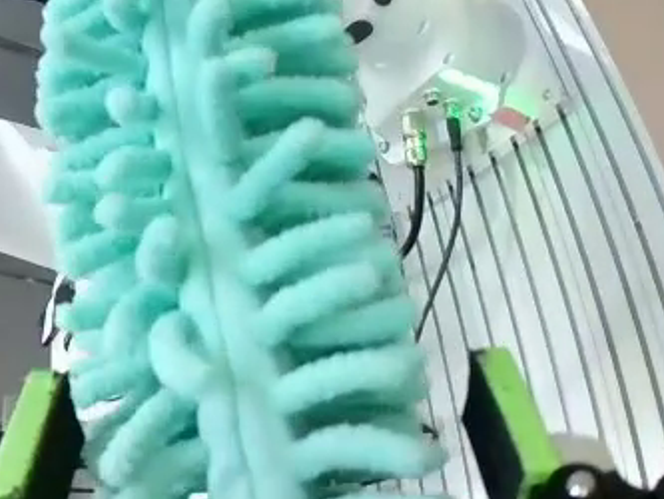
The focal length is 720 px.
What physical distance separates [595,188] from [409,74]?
0.683ft

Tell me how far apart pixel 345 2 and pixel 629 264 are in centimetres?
33.5

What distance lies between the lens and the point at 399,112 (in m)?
0.726

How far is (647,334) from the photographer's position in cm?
57.0

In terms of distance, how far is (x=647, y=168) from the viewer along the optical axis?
59.6 centimetres

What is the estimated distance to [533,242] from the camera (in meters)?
0.673

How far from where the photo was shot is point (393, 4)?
621mm

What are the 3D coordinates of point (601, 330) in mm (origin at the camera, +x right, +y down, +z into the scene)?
(238, 74, 604)

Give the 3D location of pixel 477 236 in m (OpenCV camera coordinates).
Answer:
(0.148, -0.011, 0.722)

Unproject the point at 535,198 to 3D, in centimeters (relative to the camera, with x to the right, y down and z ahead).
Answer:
(19.8, -4.6, 67.8)

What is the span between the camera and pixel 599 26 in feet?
1.613

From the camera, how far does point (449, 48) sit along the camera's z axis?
2.175 feet

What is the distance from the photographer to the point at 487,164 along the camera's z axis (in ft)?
2.383

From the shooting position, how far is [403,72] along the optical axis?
680mm
